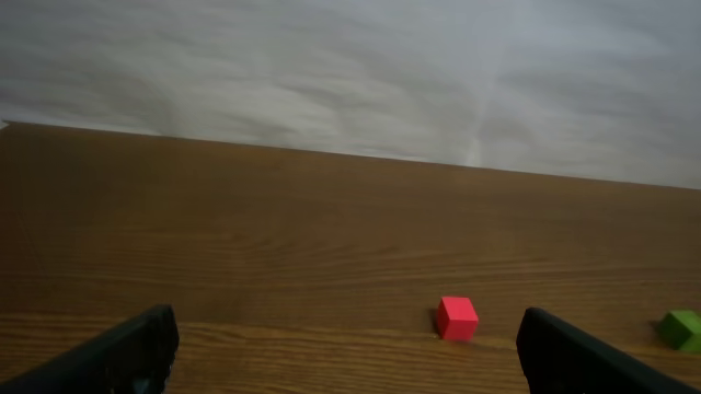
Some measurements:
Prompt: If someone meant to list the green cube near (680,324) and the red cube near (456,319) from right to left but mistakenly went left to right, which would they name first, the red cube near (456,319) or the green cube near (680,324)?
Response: the red cube

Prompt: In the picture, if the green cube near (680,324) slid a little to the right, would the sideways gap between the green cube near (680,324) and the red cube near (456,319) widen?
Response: yes

